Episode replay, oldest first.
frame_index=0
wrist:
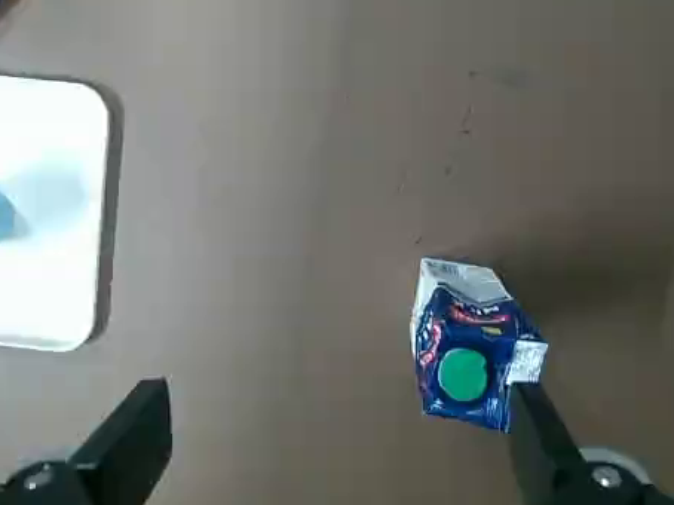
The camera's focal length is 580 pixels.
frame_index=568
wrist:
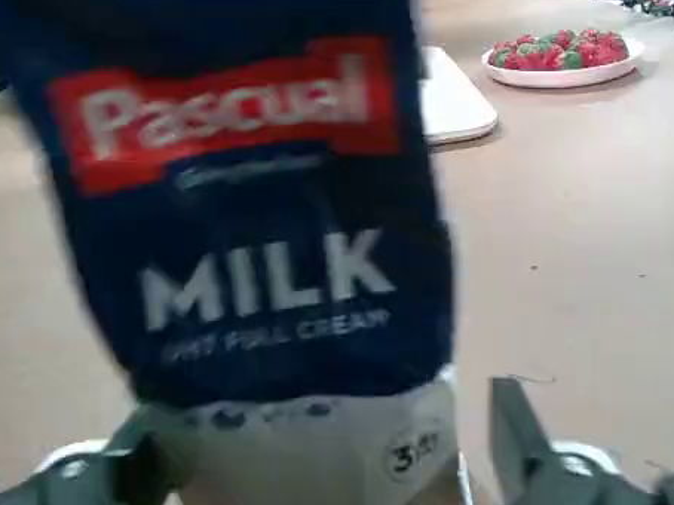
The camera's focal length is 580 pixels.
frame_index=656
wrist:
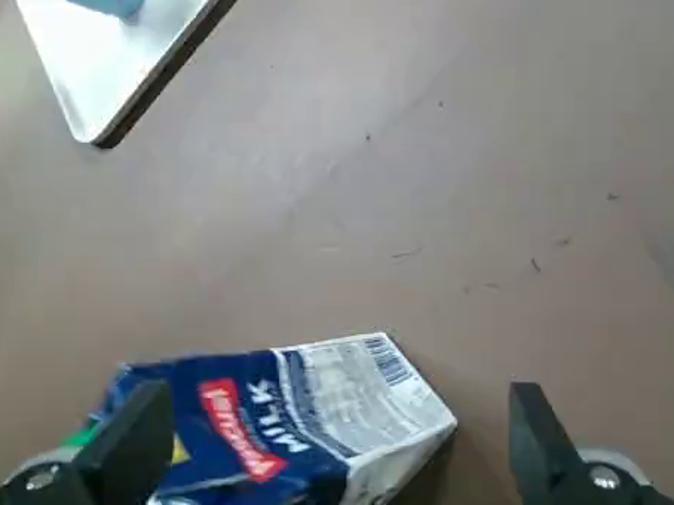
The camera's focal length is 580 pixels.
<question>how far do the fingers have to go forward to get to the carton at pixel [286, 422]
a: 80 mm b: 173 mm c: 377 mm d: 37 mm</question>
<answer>a</answer>
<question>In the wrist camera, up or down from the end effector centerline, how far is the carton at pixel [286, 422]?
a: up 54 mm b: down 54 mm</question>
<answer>b</answer>
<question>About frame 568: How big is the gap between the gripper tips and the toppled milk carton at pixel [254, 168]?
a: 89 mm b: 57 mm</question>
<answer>a</answer>
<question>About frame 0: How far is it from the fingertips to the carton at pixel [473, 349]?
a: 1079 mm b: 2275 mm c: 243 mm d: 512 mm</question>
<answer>c</answer>
